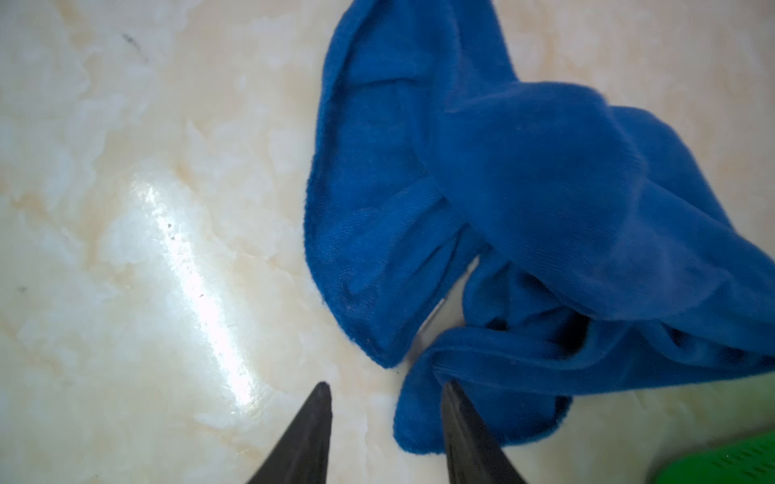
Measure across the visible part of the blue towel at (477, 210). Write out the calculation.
Real size: about 22.6 cm
Edges: (306, 261), (688, 149)
Size in pixels = sqrt((688 - 306)^2 + (261 - 149)^2) = 398 px
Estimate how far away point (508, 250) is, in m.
0.12
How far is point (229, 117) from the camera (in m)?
0.15
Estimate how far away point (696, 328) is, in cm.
14.3
